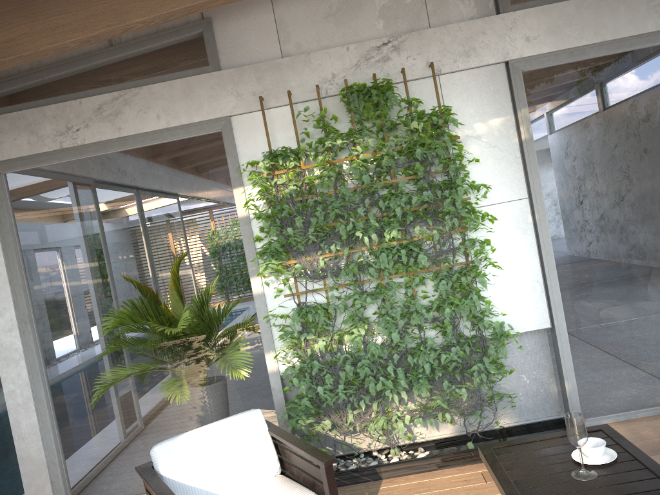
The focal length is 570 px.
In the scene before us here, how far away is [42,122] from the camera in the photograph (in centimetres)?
411

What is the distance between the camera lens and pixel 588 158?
4.04m

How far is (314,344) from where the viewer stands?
157 inches

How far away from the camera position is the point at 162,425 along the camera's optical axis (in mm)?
4231

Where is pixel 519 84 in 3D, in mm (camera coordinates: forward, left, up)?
(4000, -1328, 1143)

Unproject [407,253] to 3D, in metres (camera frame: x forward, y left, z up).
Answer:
(3.96, -0.54, -0.04)

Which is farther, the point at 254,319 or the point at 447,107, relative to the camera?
the point at 254,319

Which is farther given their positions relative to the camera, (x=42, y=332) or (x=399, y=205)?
(x=42, y=332)

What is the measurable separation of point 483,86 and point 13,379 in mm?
4006

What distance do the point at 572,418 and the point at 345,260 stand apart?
180 centimetres

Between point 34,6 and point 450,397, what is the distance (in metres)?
3.73

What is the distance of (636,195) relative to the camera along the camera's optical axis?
13.3 feet

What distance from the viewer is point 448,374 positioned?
4007mm

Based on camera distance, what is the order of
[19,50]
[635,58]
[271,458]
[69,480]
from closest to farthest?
[271,458] → [19,50] → [635,58] → [69,480]

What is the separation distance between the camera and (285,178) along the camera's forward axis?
12.8 feet

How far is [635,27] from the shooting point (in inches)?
155

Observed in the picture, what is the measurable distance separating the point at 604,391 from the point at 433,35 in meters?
2.81

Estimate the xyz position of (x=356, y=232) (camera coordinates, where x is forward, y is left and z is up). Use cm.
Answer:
(382, -17, 10)

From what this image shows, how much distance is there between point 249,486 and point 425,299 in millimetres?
1662

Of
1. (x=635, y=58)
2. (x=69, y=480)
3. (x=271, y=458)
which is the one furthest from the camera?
(x=69, y=480)

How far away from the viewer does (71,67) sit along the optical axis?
411cm

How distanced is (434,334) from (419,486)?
3.37ft
